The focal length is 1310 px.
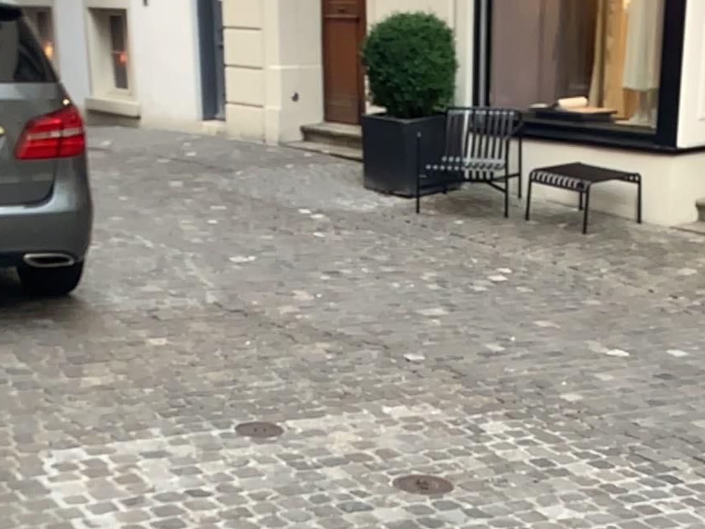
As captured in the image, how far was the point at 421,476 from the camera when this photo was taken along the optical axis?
4.49m

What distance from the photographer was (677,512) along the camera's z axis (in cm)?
436

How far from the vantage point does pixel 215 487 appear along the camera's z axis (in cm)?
421

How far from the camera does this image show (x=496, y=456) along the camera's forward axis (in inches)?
188

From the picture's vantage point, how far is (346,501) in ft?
13.7
